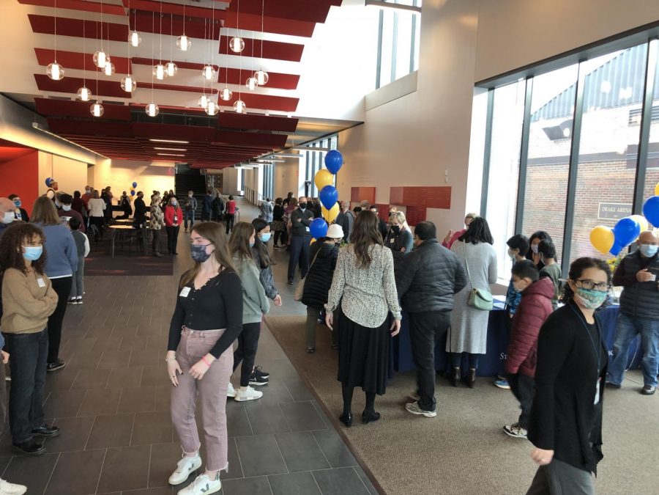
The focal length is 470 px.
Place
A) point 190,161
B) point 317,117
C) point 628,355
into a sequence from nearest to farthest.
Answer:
point 628,355 < point 317,117 < point 190,161

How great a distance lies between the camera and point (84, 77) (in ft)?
35.0

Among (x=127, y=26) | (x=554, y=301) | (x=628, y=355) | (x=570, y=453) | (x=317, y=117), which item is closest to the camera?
(x=570, y=453)

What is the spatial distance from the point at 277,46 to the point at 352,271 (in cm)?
810

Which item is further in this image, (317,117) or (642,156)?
(317,117)

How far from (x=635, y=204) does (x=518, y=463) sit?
3.56 meters

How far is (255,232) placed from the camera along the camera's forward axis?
3639mm

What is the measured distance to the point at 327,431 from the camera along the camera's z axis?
3.44 metres

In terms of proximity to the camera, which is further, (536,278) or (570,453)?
(536,278)

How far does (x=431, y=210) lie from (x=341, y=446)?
626cm

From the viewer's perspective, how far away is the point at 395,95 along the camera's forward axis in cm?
1049

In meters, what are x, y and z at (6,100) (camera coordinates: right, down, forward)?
(-7.47, -3.39, 10.91)

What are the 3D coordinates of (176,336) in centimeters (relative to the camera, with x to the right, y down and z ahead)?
(-82, 48, 253)

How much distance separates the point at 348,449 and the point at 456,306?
5.45 ft

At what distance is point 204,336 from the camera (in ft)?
8.04

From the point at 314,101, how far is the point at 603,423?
396 inches

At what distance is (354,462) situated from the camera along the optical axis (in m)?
3.04

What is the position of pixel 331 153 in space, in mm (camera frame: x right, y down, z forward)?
(30, -1534, 7727)

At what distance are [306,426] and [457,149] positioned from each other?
5.92 m

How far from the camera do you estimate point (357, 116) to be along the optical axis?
12.5m

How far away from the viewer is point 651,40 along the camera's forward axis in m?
5.02

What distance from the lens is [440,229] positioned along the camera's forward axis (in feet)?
28.1

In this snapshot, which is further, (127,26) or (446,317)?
(127,26)
